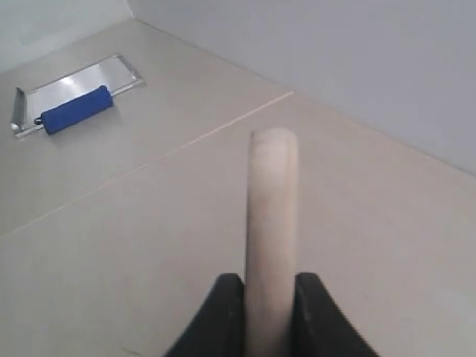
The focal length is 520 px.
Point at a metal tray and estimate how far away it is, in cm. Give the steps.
Position in the image: (114, 72)
Edges: (13, 114), (132, 67)
Size in pixels = √((132 - 13)² + (114 - 67)²) = 128 px
Real size ≈ 30.8 cm
Distance from the camera = focal length × real size / size in pixels = 520 × 30.8 / 128 = 125.1 cm
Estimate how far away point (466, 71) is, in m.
0.455
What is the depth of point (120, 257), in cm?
59.7
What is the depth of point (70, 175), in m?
0.857
